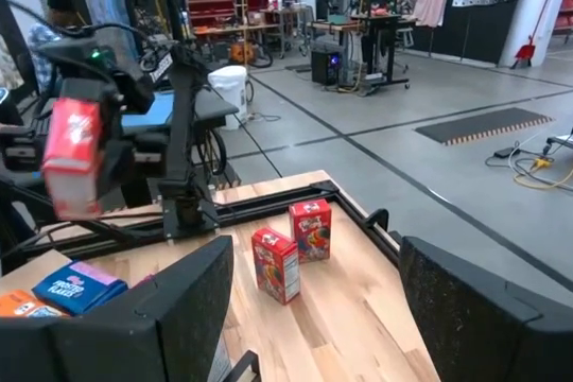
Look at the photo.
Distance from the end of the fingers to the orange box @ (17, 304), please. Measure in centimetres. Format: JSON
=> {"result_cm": 28.5}
